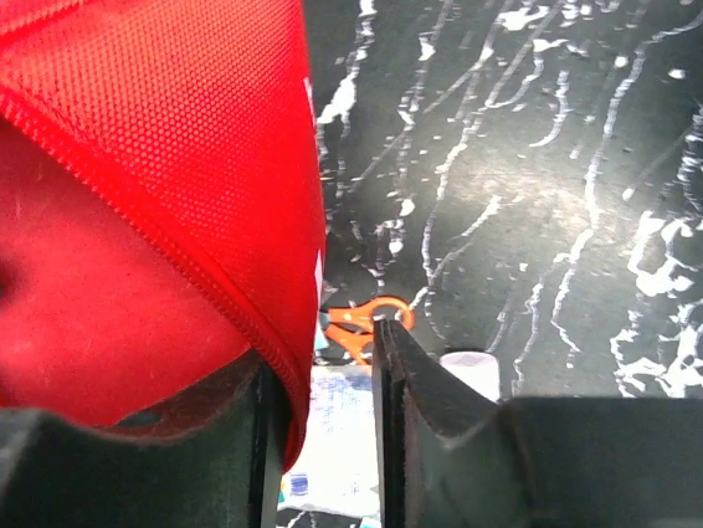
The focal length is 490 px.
How far into the scene is the surface at (506,50), counting from the camera? (in m) Leave out the unit.
0.250
Please report the distance between the lens and the surface at (326,35). (in m) Leave out the unit.
0.267
Depth to the surface at (275,378), please. (in m) Leave out the unit.
0.105
How far are the surface at (185,318) and the surface at (404,276) from each other? (in m) Leave out the unit.
0.147
depth from camera for the surface at (535,337)
(in m) Leave out the unit.
0.260
Is it the case that the surface at (404,276) is closer to the camera than the surface at (98,418)?
no
Say the depth of the surface at (185,318). (in m) Leave out the unit.
0.148
Can you measure the surface at (326,35) to the surface at (535,337)? (in m) Leave out the unit.
0.199
